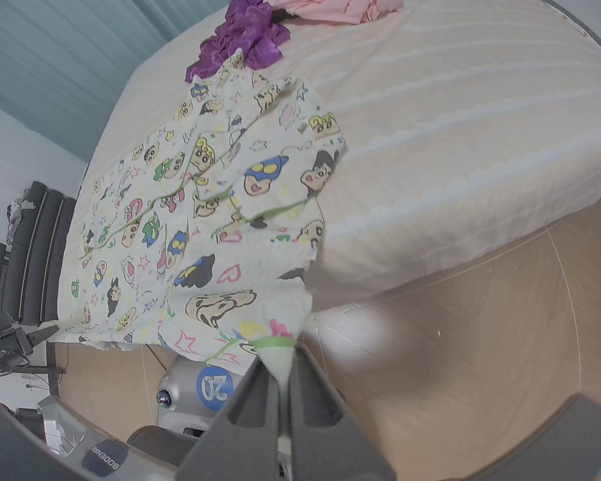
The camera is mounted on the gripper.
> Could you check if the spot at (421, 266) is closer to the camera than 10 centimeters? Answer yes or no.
No
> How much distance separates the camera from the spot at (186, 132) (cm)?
About 33.9 centimeters
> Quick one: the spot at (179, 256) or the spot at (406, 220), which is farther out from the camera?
The spot at (179, 256)
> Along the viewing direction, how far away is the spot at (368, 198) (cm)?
About 20.4 centimeters
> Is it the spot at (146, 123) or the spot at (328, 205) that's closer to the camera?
The spot at (328, 205)
